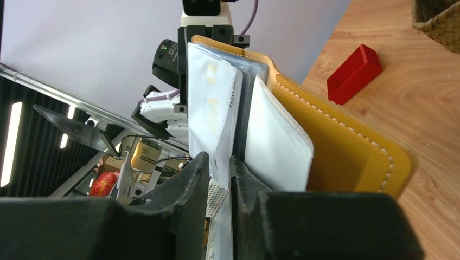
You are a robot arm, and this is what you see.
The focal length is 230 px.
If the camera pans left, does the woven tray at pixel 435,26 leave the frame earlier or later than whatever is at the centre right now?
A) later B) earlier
B
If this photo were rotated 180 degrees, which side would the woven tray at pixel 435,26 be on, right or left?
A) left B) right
A
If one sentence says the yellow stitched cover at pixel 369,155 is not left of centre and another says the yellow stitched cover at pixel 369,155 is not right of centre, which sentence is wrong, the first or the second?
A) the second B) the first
A
